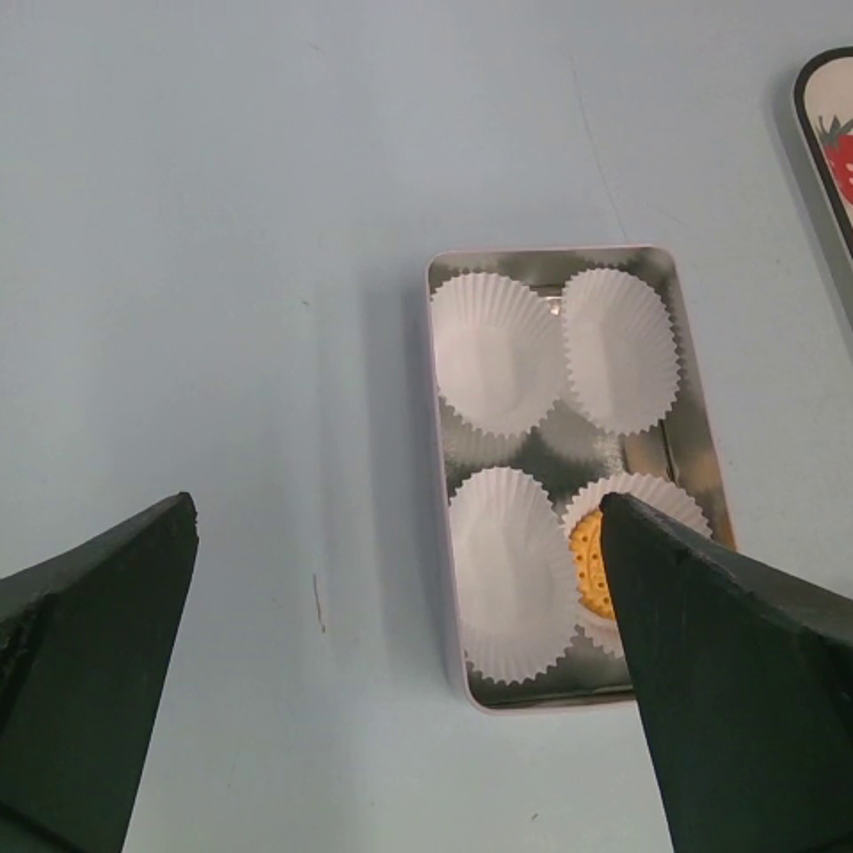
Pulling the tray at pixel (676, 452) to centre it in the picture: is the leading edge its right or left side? left
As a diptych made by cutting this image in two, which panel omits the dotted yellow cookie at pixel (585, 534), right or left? left
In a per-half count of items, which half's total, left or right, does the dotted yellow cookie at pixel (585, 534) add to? right
